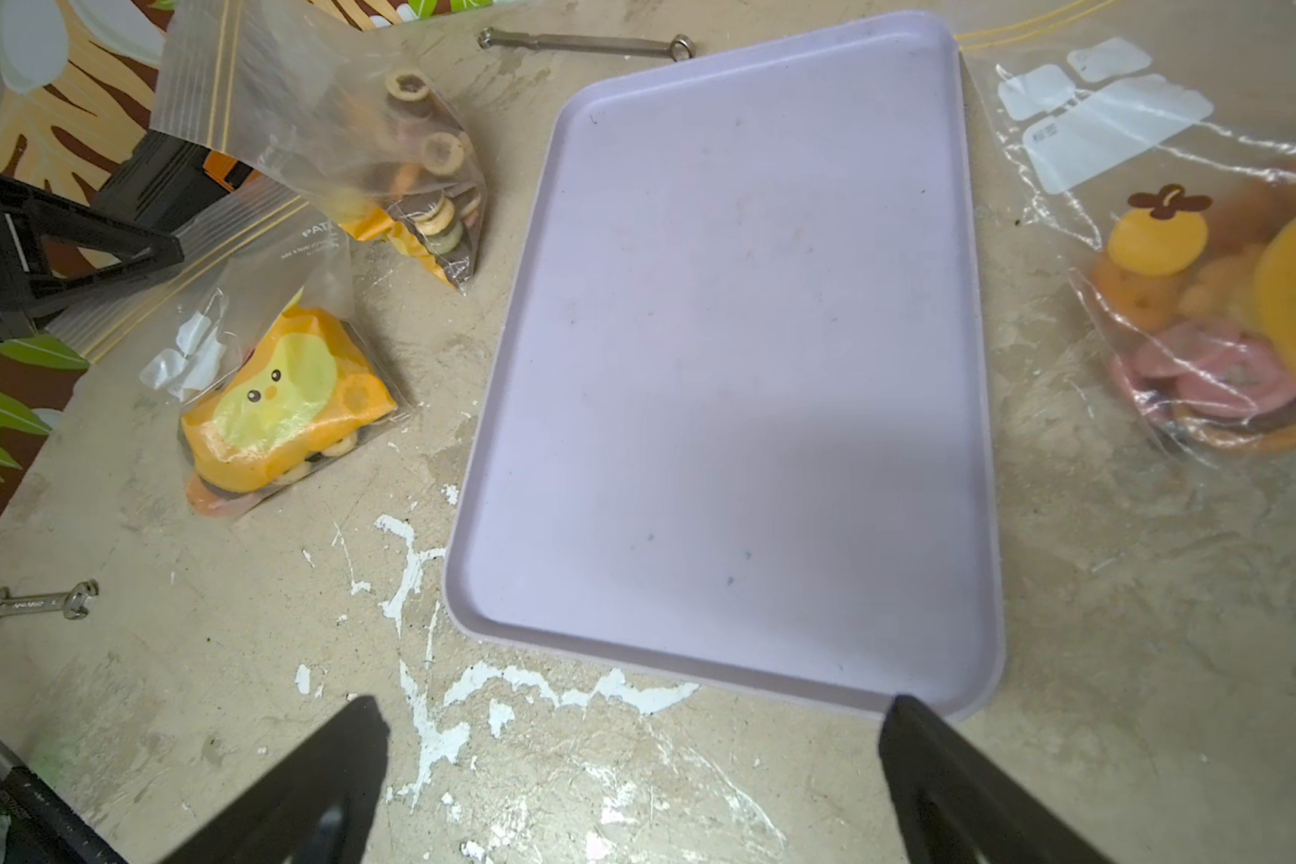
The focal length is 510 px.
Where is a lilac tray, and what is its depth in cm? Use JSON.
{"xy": [726, 511], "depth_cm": 26.0}
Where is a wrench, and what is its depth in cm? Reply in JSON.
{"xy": [676, 49], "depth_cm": 38.0}
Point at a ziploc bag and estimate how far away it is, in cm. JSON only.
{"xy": [288, 90], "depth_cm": 30.1}
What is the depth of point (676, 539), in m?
0.263
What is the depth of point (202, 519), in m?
0.394
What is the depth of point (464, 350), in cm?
36.4
